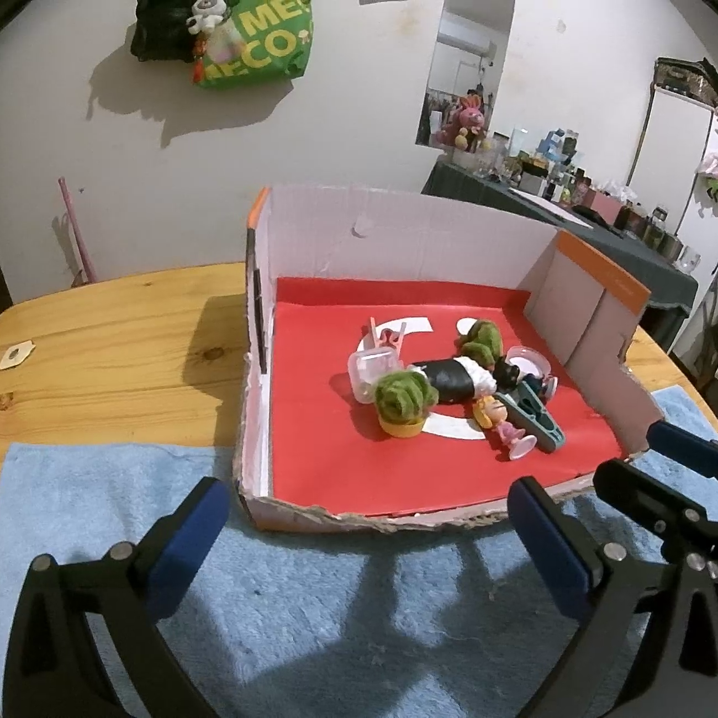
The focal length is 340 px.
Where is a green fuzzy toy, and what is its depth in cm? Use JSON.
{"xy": [405, 395], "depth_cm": 18.2}
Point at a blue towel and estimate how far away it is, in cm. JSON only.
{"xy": [408, 624], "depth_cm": 13.0}
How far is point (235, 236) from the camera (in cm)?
108.0
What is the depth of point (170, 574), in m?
0.064
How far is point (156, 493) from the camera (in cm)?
15.1
